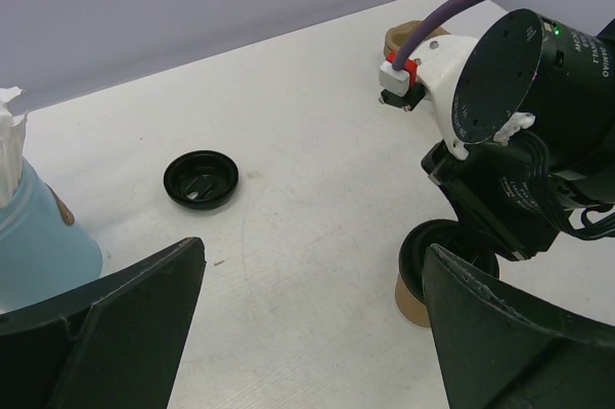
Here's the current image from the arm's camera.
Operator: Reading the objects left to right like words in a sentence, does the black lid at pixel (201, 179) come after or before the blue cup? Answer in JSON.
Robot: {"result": "after"}
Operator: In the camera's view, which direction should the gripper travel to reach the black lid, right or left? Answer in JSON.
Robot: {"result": "left"}
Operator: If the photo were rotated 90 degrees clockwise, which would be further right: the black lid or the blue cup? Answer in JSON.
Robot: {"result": "the black lid"}
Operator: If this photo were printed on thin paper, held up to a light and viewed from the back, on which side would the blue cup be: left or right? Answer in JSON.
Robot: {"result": "right"}
